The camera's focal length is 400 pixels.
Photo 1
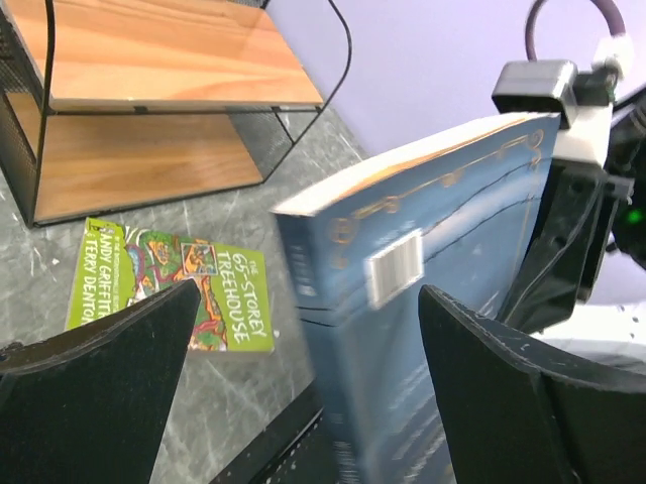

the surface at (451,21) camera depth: 67.7 cm
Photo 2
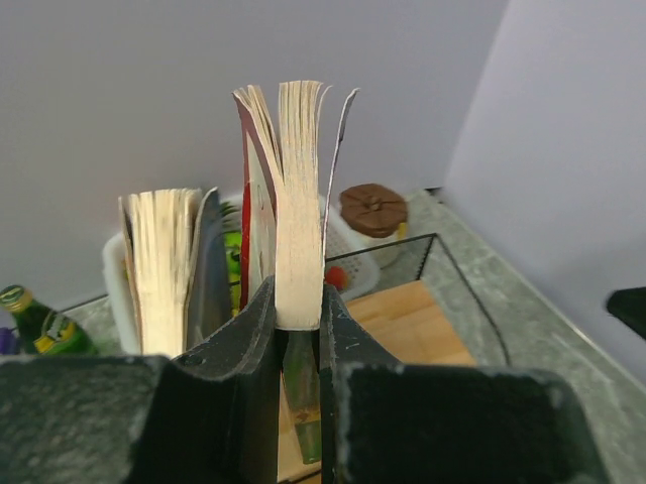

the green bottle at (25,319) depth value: 44.0 cm
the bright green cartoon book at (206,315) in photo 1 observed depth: 41.1 cm
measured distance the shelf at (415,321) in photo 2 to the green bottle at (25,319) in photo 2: 44.2 cm
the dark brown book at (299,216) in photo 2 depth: 13.1 cm
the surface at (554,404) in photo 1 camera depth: 6.2 cm
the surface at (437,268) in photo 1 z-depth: 18.0 cm
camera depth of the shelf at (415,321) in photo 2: 44.9 cm
